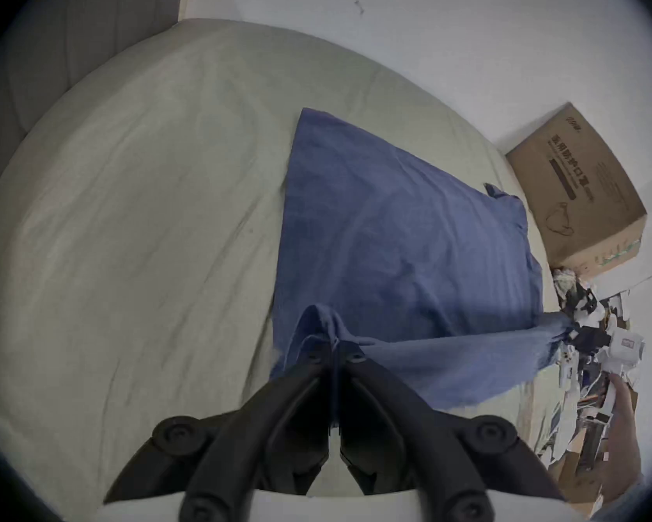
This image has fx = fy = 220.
Point x=195, y=220 is how far from the camera?
(a) 17.2 centimeters
(b) 10.0 centimeters
=> (a)
Let me check the distance from point x=200, y=153 to point x=149, y=326.
(a) 36.5 centimeters
(b) 17.6 centimeters
=> (b)
Compute the depth of point x=241, y=352 in camera coordinates.
(a) 9.4 centimeters
(b) 5.9 centimeters
(c) 24.2 centimeters
(d) 15.1 centimeters
=> (d)
Along the camera's optical axis, how much farther is point x=500, y=108 than point x=510, y=280?
(a) 16.5 centimeters
(b) 11.3 centimeters
(c) 24.0 centimeters
(d) 35.1 centimeters
=> (c)
Point x=200, y=153 closer than 10 centimeters to the lens?
(a) No
(b) Yes
=> (a)
Need depth of point x=289, y=115 from the camera.
(a) 26.2 centimeters
(b) 16.7 centimeters
(c) 41.1 centimeters
=> (a)
How far from point x=510, y=280 is point x=241, y=352?
(a) 89.6 centimeters
(b) 337.7 centimeters
(c) 174.0 centimeters
(d) 46.2 centimeters
=> (d)
Please tell me the depth of point x=149, y=326 as seen from the camera.
(a) 6.1 centimeters
(b) 12.9 centimeters
=> (b)
